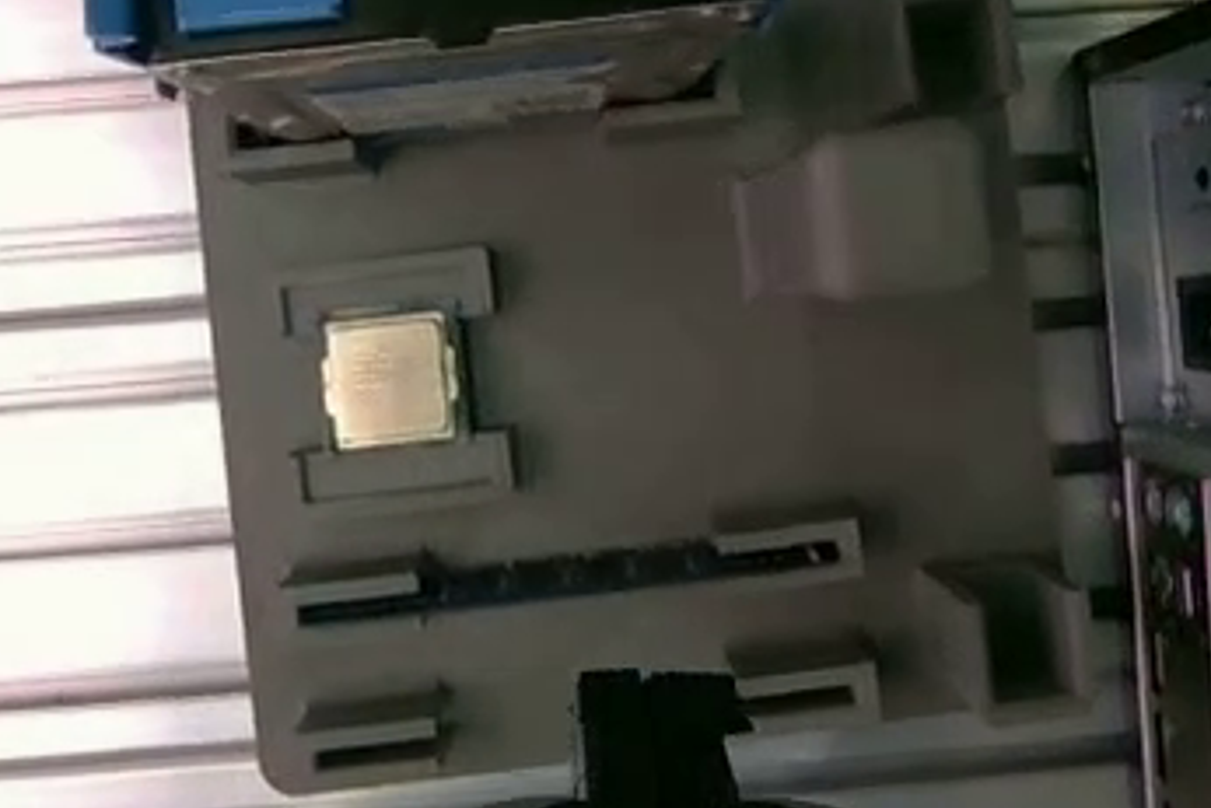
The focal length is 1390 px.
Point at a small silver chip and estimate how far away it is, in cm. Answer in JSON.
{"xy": [393, 362], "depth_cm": 35.4}
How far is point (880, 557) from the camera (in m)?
0.37
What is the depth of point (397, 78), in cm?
25.1
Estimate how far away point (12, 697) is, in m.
0.37
